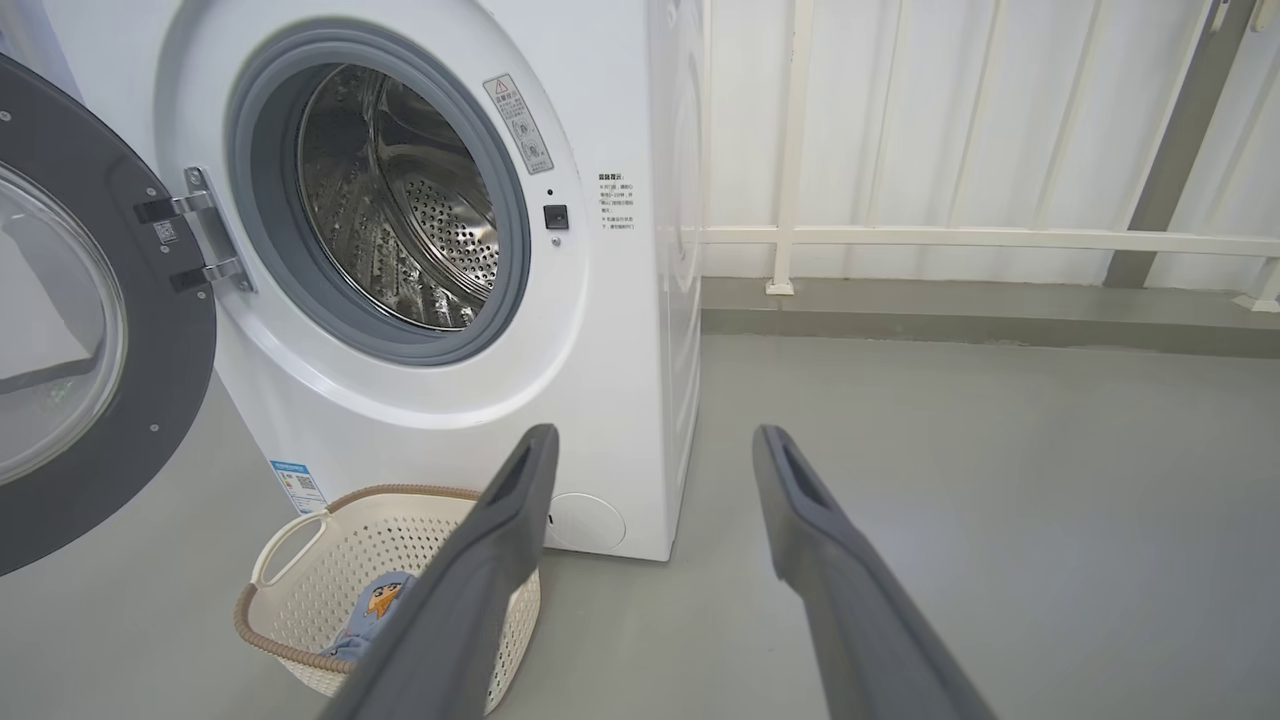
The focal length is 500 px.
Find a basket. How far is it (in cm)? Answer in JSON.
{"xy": [384, 531], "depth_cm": 63.5}
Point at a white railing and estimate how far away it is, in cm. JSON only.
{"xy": [784, 233], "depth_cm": 119.9}
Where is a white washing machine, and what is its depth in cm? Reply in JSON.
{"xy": [415, 158], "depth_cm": 77.1}
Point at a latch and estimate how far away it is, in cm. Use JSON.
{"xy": [197, 203], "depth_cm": 48.7}
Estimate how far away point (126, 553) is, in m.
0.72
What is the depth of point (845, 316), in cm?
118.1
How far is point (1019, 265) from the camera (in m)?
1.22
